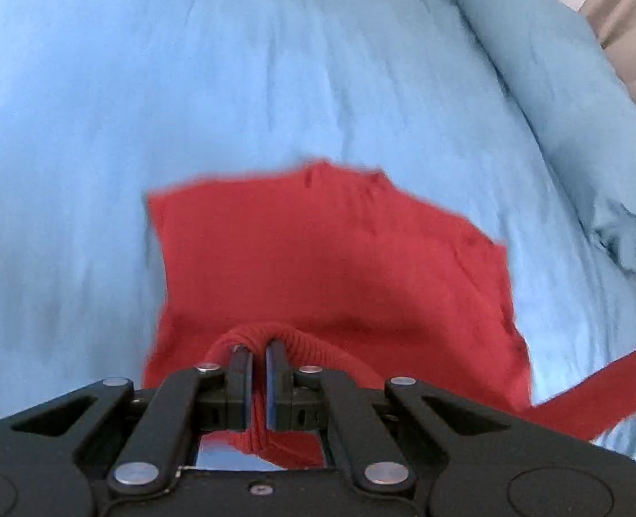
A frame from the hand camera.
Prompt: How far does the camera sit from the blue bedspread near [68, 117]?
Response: Approx. 416 mm

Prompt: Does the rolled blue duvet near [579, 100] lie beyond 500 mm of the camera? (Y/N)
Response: Y

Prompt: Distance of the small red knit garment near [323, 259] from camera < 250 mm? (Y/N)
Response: N

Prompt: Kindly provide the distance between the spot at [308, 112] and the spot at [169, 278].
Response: Approx. 327 mm

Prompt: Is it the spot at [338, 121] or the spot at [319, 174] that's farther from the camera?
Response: The spot at [338, 121]

